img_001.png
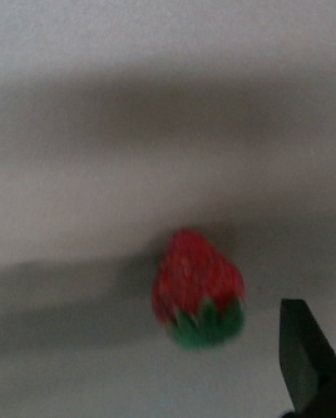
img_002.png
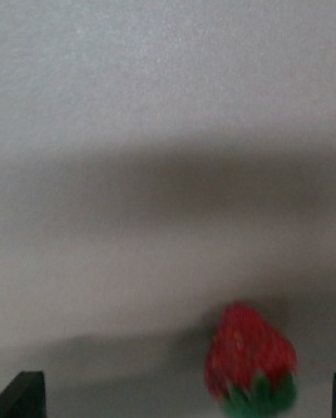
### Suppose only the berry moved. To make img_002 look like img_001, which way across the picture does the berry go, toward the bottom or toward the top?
toward the top

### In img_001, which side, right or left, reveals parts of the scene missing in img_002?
right

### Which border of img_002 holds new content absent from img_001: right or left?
left

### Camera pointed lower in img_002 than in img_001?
no

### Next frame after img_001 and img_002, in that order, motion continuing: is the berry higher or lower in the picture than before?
lower

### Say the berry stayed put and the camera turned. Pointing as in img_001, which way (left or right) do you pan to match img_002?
left

